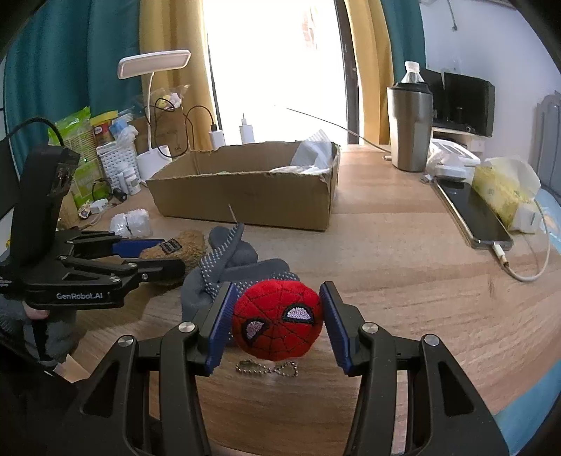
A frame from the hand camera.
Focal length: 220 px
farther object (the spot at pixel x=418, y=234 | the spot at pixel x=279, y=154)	the spot at pixel x=279, y=154
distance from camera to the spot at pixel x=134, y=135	43.4cm
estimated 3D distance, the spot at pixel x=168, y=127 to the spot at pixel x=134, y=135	10.2cm
